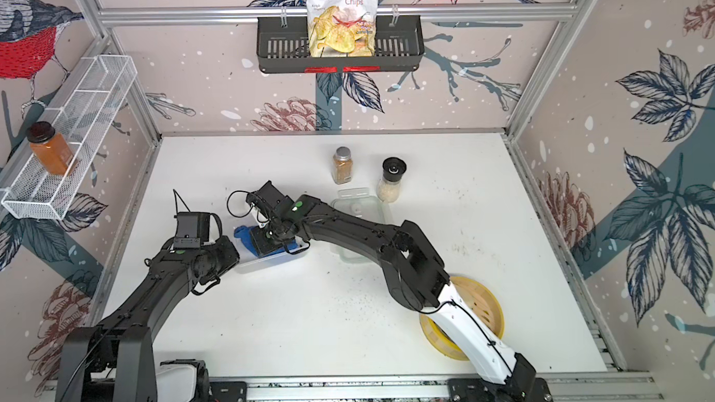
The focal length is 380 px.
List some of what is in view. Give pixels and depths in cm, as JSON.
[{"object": "aluminium front rail", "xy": [644, 394], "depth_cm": 76.5}, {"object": "white wire mesh shelf", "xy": [82, 111], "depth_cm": 85.3}, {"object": "orange sauce bottle", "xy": [49, 150], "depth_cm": 67.2}, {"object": "black cap salt shaker", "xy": [393, 168], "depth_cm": 98.8}, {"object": "brown spice jar", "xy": [342, 164], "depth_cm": 104.0}]
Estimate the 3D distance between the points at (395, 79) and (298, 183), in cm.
44.0
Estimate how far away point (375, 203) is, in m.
1.056
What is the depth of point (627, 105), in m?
0.811
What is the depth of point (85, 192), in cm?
93.2
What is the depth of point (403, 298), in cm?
62.3
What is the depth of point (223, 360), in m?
0.815
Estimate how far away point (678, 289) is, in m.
0.715
